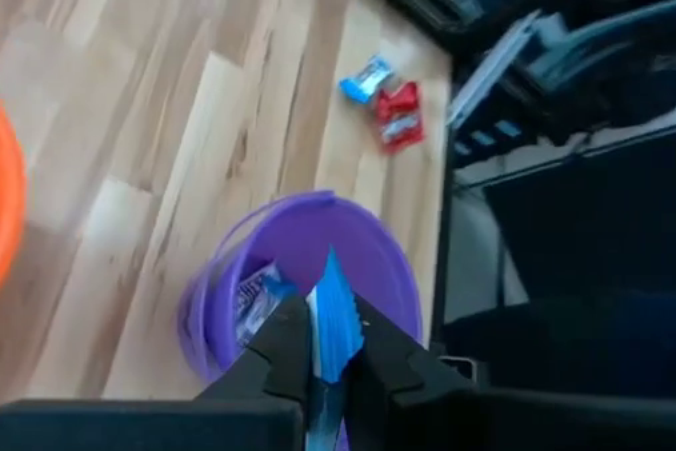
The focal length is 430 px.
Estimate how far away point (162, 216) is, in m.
0.325
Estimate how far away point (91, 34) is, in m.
0.318
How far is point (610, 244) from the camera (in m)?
1.634
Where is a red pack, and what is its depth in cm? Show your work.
Location: (398, 104)
Endpoints: (396, 89), (401, 148)
Span in the image = sqrt((401 - 396)^2 + (148 - 89)^2) = 59 px
Physical span ≈ 6.3 cm
Depth = focal length * physical span / span in the image = 430 * 6.3 / 59 = 45.9 cm
